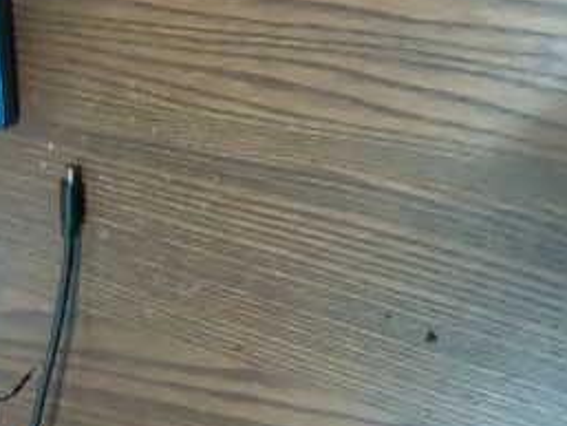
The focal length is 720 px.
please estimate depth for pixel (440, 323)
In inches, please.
10.2
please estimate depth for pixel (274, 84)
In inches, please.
10.7
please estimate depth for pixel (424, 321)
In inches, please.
10.3
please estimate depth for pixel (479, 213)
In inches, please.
9.5
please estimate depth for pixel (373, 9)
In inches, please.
9.6
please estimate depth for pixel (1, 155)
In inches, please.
14.3
